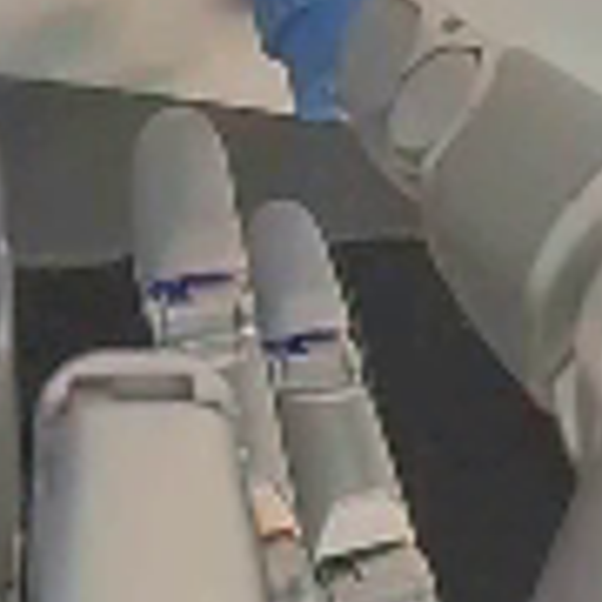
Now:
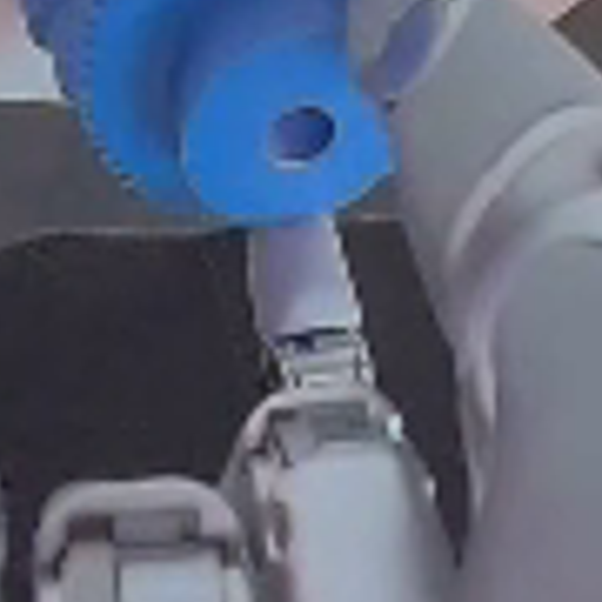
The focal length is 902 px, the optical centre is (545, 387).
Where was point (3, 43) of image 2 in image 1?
[223, 44]
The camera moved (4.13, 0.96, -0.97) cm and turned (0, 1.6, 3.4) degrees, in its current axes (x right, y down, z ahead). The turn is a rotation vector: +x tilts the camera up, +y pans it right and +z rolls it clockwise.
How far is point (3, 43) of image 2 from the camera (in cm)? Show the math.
Same point in image 1: (223, 44)
Lens distortion: too large to triangulate
Depth ≈ 15.4 cm
